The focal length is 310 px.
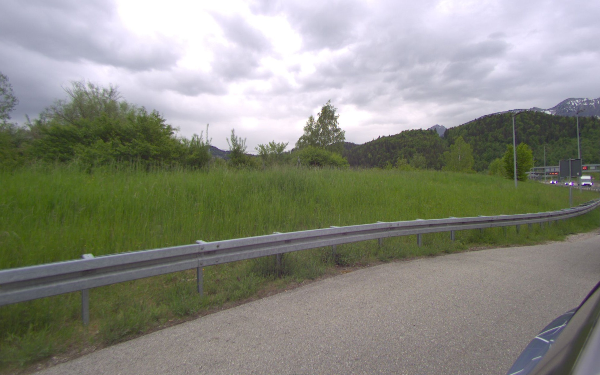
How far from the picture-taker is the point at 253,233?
733 cm

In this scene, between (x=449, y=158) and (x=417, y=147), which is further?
(x=449, y=158)

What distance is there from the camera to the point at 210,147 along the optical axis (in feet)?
58.3

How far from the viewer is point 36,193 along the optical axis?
236 inches

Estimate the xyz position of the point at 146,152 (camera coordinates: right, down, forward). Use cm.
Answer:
(-604, -120, 1249)

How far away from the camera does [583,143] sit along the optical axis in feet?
128

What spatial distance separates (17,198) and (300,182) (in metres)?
7.32

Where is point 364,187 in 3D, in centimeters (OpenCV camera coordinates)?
(268, 12, 1219)

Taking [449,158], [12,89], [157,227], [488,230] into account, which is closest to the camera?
[157,227]

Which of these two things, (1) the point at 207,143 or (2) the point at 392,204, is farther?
(1) the point at 207,143

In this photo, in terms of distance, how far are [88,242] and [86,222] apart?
3.29 ft

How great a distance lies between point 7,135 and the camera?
1176 cm

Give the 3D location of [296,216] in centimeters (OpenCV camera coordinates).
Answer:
(1, 86, 869)

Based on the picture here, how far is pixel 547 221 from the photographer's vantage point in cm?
1191

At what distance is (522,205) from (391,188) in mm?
6768

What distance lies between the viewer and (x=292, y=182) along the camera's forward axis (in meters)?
10.2

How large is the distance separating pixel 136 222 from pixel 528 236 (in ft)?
33.9

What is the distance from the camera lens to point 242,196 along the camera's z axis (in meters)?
8.68

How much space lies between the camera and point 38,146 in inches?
420

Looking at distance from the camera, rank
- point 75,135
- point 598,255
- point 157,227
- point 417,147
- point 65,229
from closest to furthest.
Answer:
point 65,229
point 157,227
point 598,255
point 75,135
point 417,147

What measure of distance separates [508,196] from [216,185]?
45.3 ft

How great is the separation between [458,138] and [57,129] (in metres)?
63.2

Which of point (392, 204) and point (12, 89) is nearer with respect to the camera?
point (392, 204)
